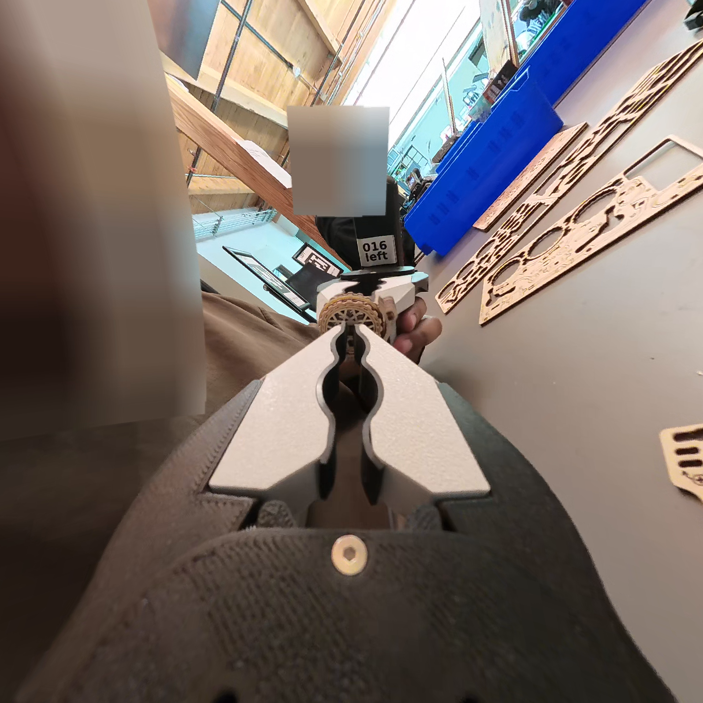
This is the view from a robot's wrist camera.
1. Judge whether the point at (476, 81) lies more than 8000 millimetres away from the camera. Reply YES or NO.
NO
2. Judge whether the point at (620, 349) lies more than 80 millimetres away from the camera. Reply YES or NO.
YES
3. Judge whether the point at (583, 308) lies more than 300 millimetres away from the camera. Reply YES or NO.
NO
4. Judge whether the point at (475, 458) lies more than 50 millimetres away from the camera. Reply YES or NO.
YES
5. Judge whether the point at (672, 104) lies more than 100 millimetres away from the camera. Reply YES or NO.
YES
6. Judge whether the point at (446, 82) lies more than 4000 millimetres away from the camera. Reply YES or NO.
NO
